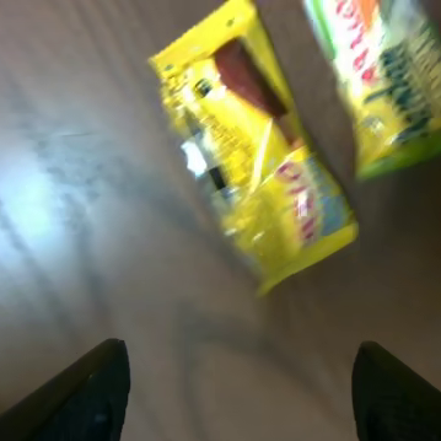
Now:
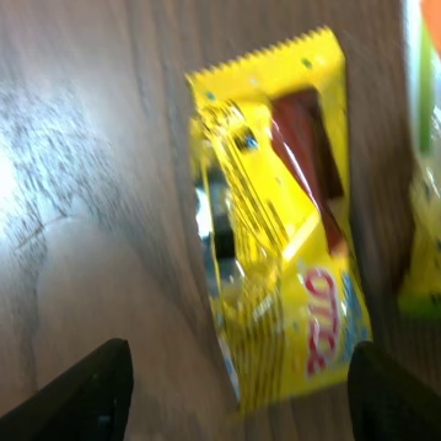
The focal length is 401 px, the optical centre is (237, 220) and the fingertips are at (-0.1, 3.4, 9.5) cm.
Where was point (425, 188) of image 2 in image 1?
[346, 83]
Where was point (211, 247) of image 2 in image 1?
[210, 182]
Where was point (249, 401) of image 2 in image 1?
[270, 276]
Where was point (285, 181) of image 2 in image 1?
[241, 108]
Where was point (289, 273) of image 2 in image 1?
[265, 173]
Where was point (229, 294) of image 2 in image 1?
[231, 211]
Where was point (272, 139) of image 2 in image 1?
[222, 82]
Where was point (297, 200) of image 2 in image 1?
[254, 118]
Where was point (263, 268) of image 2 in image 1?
[248, 179]
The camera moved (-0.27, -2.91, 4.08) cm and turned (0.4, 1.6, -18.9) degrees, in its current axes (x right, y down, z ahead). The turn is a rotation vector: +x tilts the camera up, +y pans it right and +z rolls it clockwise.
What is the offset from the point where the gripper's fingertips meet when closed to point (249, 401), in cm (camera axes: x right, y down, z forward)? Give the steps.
Match in image 1: (270, 276)
Lens distortion: small
Without the rotation = (270, 276) rotated by (-0.4, -1.6, 18.9) degrees = (239, 285)
Shift in y = 285 - 401 = -116 px
Pixels from centre = 285 - 220 = 65 px
Depth = (focal length * move down - pixels from centre * move ahead) / shift = (401 * (-2.91) - 65 * 4.08) / (-116) = (-1166.91 - 265.2) / (-116) = -1432.11 / (-116) = 12.3 cm
Right of the camera = (x - centre x) * depth / focal length = (249 - 237) * 12.3 / 401 = 0.4 cm
Down from the camera = (y - centre y) * depth / focal length = (401 - 220) * 12.3 / 401 = 5.6 cm
From the fingertips = (right, down, depth) - fingertips = (0.4, 5.6, 12.3) - (-0.1, 3.4, 9.5) = (0.5, 2.2, 2.8) cm
If I closed now, would that point be between the fingertips? no
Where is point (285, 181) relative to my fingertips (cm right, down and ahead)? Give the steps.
Match in image 1: (241, 108)
Lens distortion: small
Without the rotation = (241, 108) rotated by (-0.4, -1.6, 18.9) degrees = (266, 117)
Shift in y = 117 - 181 = -64 px
Pixels from centre = 117 - 220 = -103 px
Depth = (focal length * move down - pixels from centre * move ahead) / shift = (401 * (-2.91) - (-103) * 4.08) / (-64) = (-1166.91 - (-420.24)) / (-64) = -746.67 / (-64) = 11.7 cm
Right of the camera = (x - centre x) * depth / focal length = (285 - 237) * 11.7 / 401 = 1.4 cm
Down from the camera = (y - centre y) * depth / focal length = (181 - 220) * 11.7 / 401 = -1.1 cm
From the fingertips = (right, down, depth) - fingertips = (1.4, -1.1, 11.7) - (-0.1, 3.4, 9.5) = (1.5, -4.5, 2.2) cm
If I closed now, would that point be between the fingertips? no
